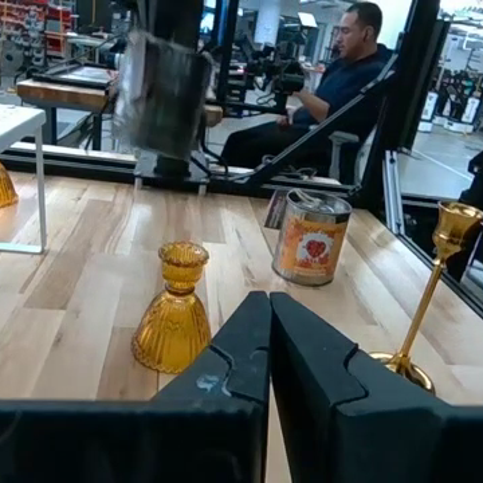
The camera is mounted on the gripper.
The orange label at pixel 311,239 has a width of 63 mm.
